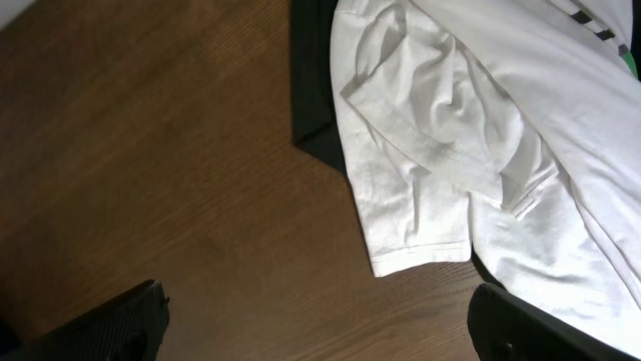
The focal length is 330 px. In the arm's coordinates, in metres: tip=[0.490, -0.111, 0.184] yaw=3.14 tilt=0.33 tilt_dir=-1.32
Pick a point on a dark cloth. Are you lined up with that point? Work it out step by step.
Dark cloth: at (311, 91)
Going straight down, the gripper lands at: (337, 195)
Gap right in the picture ≈ -0.021 m
Gap up in the picture ≈ 0.088 m
Picture right, in the arm's axes = (cos(yaw), sin(yaw)) = (cos(3.14), sin(3.14)) = (-1.000, 0.002)
Picture up, in the arm's axes = (-sin(yaw), cos(yaw)) = (-0.002, -1.000)
Move = gap right * picture right + gap up * picture up = -0.021 * (-1.000, 0.002) + 0.088 * (-0.002, -1.000) = (0.021, -0.088) m
New position = tip + move = (0.490, -0.111) + (0.021, -0.088) = (0.511, -0.199) m
Distance to move = sqrt(0.021^2 + (-0.088)^2) = 0.090 m
Lined up (within 0.02 m)? 0.090 >= 0.02, so no
